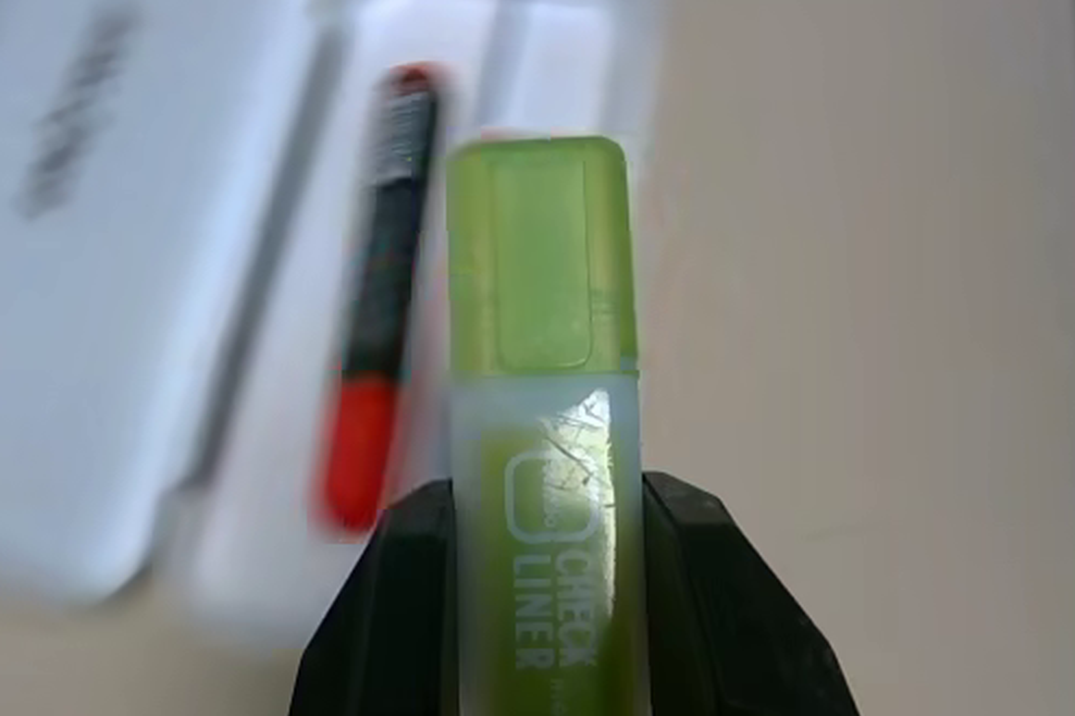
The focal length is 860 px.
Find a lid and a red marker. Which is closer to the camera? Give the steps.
Lid: pixel (536, 207), depth ≈ 10.8 cm
Red marker: pixel (373, 364), depth ≈ 19.4 cm
Depths: 10.8 < 19.4
Closer to the camera: lid
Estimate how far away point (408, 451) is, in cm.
19.7
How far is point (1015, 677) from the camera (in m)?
0.178
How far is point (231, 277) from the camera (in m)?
0.209
